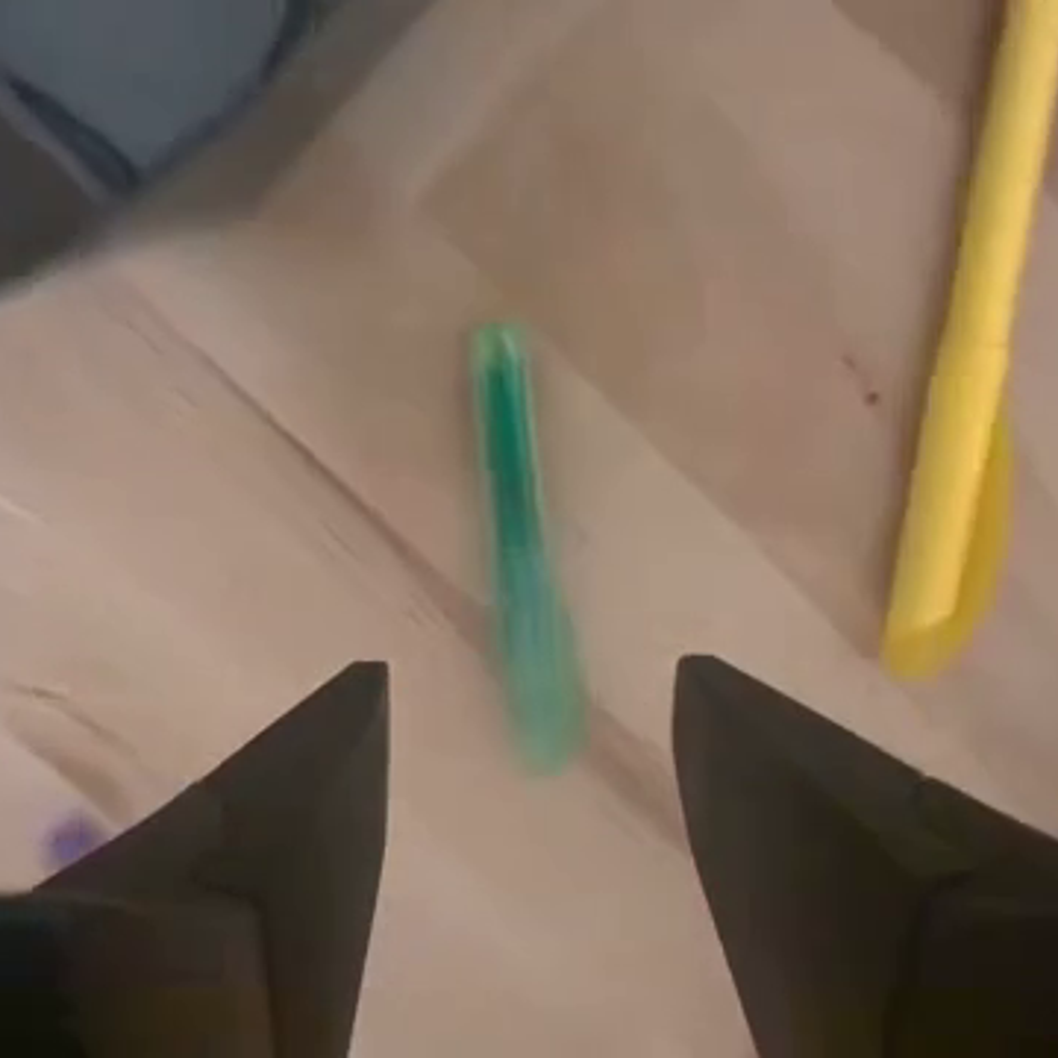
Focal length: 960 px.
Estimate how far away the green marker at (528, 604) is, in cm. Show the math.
Physical size ≈ 9.4 cm
Endpoints: (480, 329), (558, 772)
Apparent size = √((558 − 480)² + (772 − 329)²) = 450 px
Distance from the camera = focal length × physical size ÷ apparent size = 960 × 9.4 ÷ 450 = 20.1 cm
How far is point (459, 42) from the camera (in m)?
0.162
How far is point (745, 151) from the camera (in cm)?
16.5
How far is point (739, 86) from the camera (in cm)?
16.2
